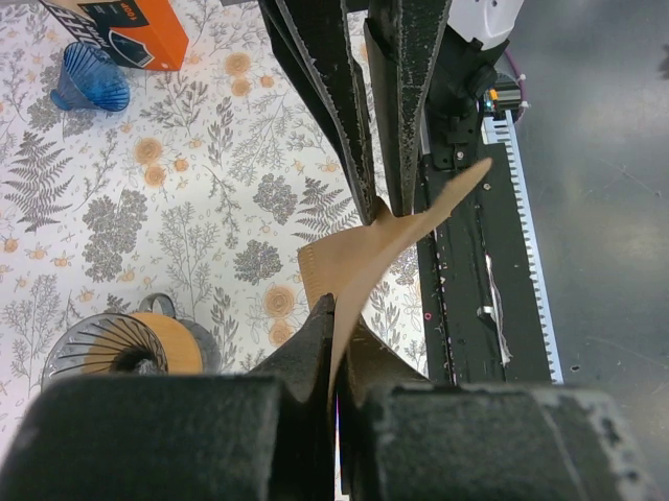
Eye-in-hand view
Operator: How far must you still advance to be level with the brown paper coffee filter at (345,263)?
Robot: The approach depth from the fingertips to the brown paper coffee filter at (345,263) is about 1.4 cm.
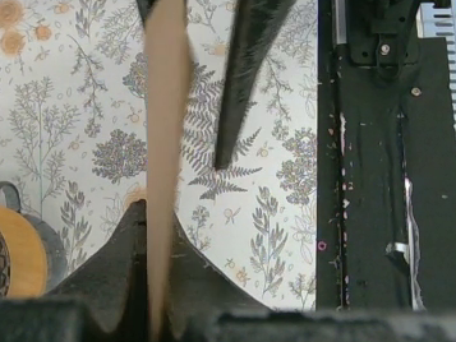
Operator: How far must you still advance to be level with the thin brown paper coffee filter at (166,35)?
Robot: The approach depth from the fingertips to the thin brown paper coffee filter at (166,35) is about 0.9 cm.
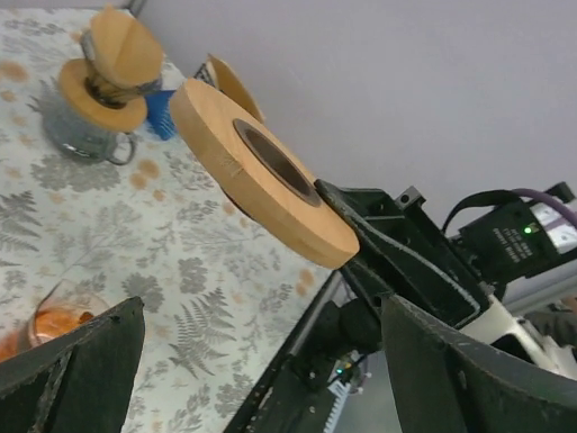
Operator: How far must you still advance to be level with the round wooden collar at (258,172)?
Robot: The approach depth from the fingertips to the round wooden collar at (258,172) is about 6.1 cm.
